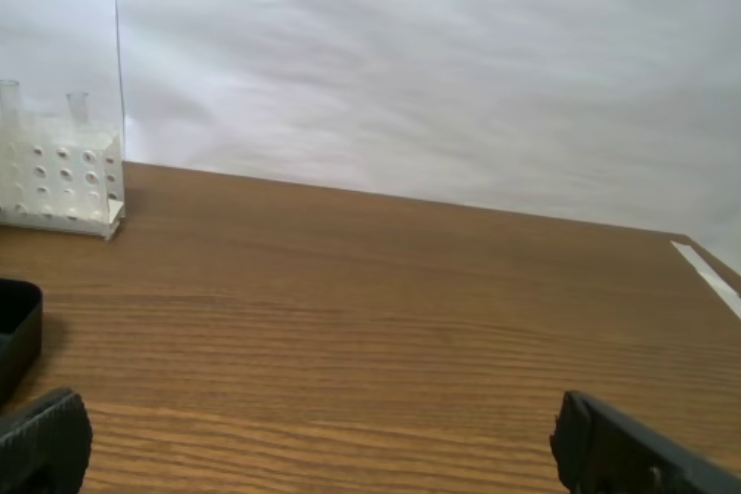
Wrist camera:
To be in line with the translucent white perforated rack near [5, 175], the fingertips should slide 29 centimeters to the left.
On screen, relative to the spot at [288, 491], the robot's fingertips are higher.
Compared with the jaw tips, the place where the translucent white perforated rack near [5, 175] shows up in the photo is higher.
